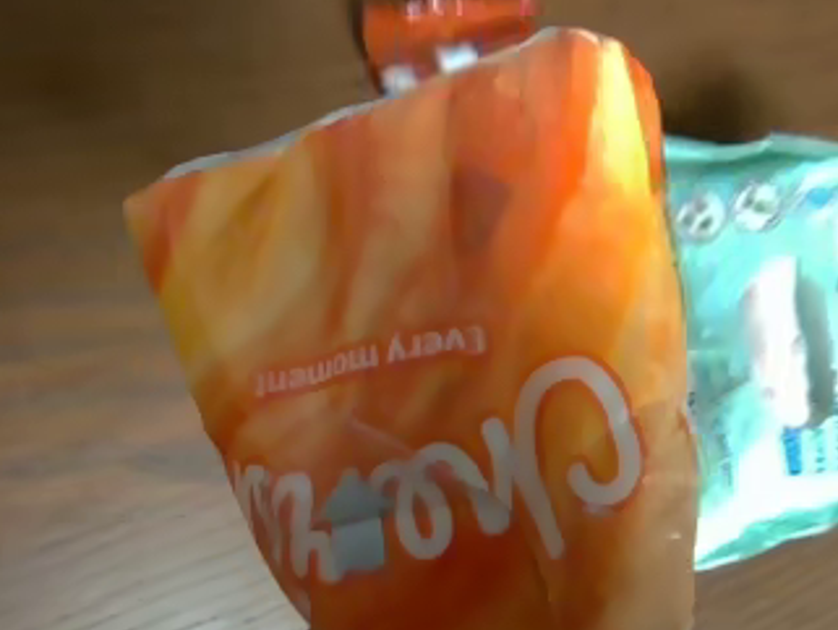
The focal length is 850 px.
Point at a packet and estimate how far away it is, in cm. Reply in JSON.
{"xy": [411, 262], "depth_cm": 7.1}
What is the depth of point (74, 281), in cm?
19.1
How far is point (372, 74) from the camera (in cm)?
21.6
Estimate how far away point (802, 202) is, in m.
0.218
